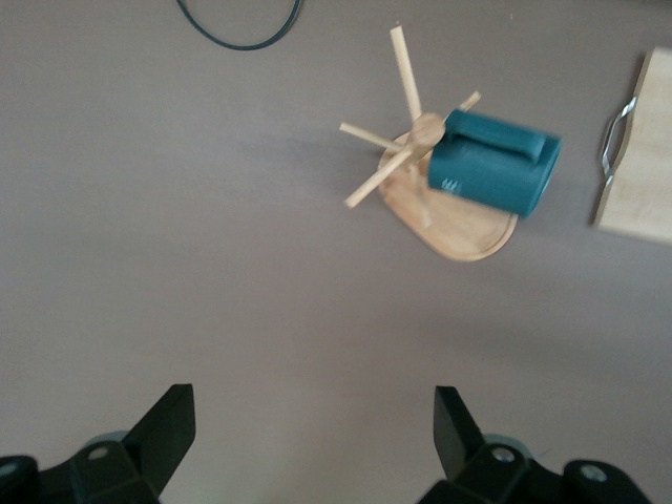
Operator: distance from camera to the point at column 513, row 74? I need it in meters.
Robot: 0.565m
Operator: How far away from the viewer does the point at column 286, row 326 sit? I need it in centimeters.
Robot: 64.7cm
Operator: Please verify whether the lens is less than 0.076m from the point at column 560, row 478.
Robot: No
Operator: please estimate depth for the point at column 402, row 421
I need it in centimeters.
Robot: 65.0cm
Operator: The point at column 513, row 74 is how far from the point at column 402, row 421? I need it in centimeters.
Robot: 54.6cm
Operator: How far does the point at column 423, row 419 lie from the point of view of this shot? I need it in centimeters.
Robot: 64.6cm
